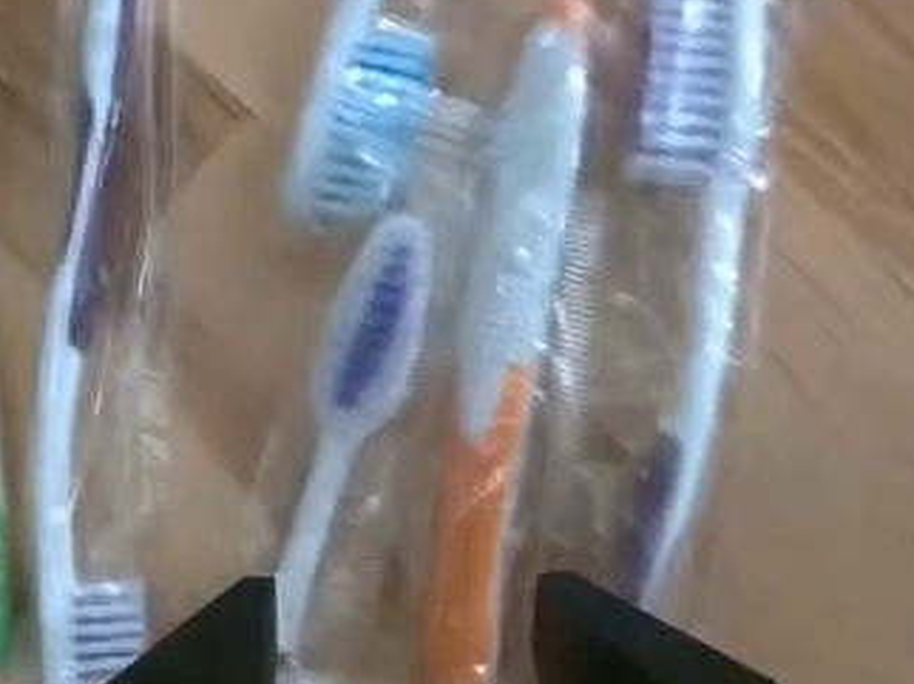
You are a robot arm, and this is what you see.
1. Working up from the photo's lower edge, would the purple-bristled brush at column 356, row 364 be met sooner than the orange-handled brush at column 481, row 552?
No.
2. Treating the picture as a map oriented with south at the top, which is further south: the purple-bristled brush at column 356, row 364 or the orange-handled brush at column 481, row 552?
The purple-bristled brush.
